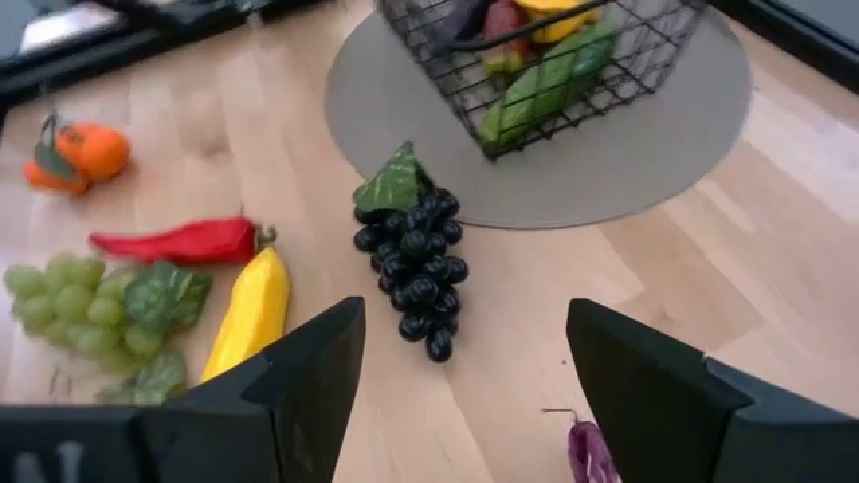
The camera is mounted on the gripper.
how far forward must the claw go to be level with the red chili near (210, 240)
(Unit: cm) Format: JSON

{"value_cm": 19.3}

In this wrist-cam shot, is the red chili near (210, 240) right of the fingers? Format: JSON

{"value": false}

